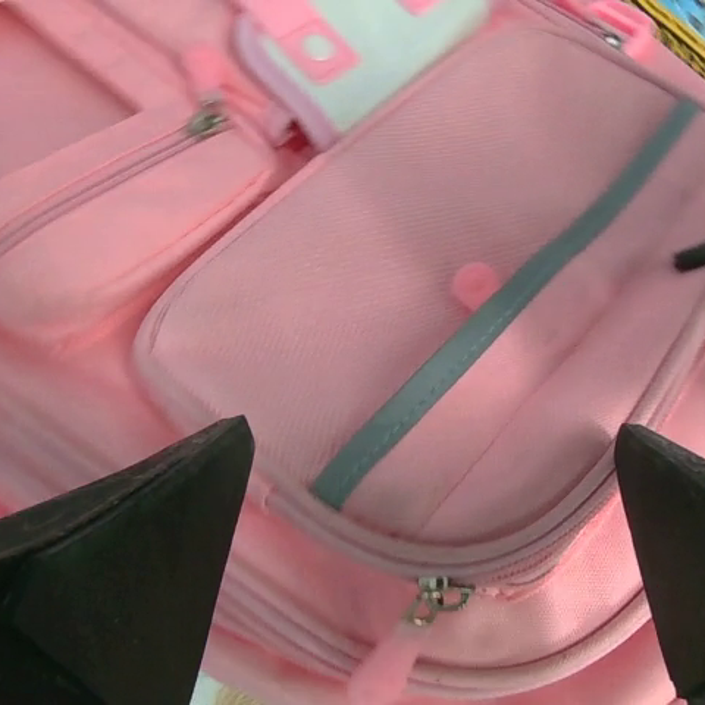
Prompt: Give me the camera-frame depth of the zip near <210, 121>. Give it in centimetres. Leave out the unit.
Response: 24.8

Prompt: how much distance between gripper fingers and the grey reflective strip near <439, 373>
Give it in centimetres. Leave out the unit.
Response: 4.3

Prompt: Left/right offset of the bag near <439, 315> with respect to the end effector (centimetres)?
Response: right: 0.4

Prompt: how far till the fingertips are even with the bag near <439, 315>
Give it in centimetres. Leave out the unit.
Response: 6.9

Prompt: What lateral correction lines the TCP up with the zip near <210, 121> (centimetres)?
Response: left: 8.5

